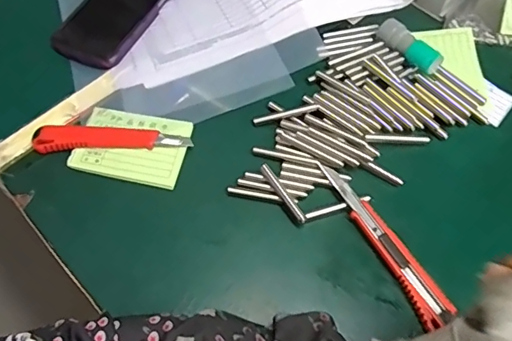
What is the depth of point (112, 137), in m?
0.421
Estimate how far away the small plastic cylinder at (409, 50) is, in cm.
45.4
